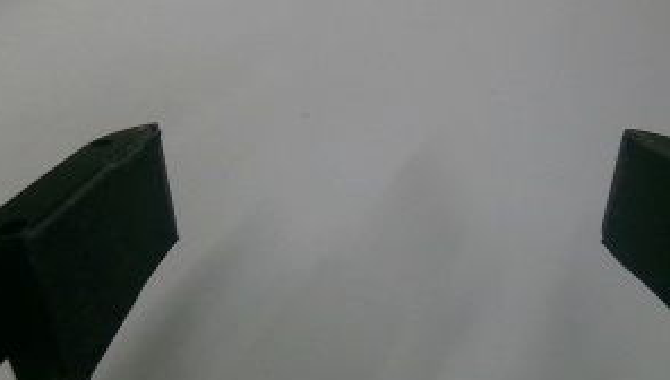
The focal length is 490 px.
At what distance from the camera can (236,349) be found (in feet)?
0.384

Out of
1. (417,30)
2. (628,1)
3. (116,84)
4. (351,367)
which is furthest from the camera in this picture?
(628,1)

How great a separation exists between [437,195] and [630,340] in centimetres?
6.7

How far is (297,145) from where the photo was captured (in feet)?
0.484

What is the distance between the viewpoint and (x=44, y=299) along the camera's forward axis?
64 millimetres

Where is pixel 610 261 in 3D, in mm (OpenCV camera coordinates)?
(85, 22, 148)

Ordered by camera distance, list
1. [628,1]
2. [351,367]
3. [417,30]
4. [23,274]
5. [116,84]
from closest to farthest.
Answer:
[23,274] → [351,367] → [116,84] → [417,30] → [628,1]

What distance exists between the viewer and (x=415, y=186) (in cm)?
14.9

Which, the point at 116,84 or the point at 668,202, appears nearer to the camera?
the point at 668,202

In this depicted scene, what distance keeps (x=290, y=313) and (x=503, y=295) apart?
5.9 cm

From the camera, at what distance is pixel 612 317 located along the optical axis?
13.9 cm

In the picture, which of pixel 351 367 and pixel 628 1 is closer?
pixel 351 367

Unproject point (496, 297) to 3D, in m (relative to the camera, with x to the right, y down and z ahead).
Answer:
(0.045, 0.029, 0.135)

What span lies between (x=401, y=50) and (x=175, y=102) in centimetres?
8.1

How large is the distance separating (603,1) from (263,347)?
0.698 feet

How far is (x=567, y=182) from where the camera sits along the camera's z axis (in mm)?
160

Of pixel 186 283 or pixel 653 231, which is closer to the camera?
pixel 653 231

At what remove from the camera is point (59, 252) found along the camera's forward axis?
67 mm

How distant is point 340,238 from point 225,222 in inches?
1.22

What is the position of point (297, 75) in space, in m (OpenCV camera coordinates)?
(-0.012, -0.038, 0.161)

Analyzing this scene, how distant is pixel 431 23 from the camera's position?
0.610 feet

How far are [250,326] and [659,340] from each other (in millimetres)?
115

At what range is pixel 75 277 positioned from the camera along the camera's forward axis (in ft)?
0.228
